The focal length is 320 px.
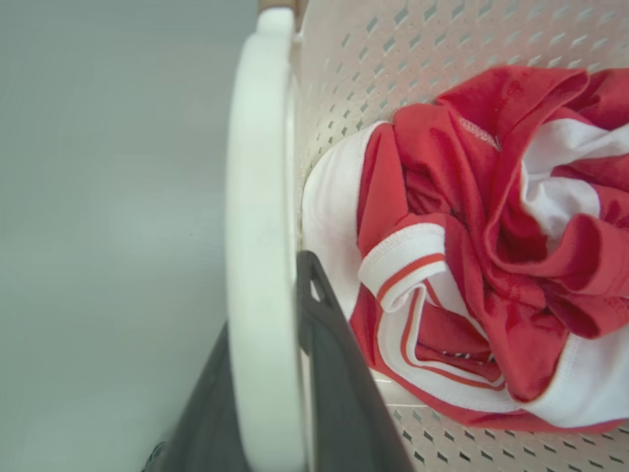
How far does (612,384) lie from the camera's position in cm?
13.9

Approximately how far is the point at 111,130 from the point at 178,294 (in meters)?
0.173

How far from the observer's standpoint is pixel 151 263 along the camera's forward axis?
0.992ft

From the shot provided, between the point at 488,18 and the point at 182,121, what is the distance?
264 mm

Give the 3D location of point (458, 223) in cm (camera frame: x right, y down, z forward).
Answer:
(6.4, -0.6, 14.9)

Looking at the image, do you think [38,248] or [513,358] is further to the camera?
[38,248]

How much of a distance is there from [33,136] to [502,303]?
395 mm

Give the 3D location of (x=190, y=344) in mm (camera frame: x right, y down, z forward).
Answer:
(-126, 112, 316)

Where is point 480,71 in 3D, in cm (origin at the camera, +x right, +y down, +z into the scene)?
(8.2, -8.1, 16.6)

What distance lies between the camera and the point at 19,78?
277 millimetres

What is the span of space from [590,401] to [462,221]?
0.093 meters

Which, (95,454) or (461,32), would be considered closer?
(461,32)

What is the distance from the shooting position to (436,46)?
0.154 metres

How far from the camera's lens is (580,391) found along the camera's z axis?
0.454 feet

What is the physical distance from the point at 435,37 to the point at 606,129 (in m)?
0.091

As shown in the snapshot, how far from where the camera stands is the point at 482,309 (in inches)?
5.62

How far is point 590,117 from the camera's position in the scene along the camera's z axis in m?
0.156

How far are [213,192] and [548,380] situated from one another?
0.288 meters

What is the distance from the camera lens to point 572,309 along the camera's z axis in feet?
0.470

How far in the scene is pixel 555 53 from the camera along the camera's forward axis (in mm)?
171

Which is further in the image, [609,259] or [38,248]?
[38,248]
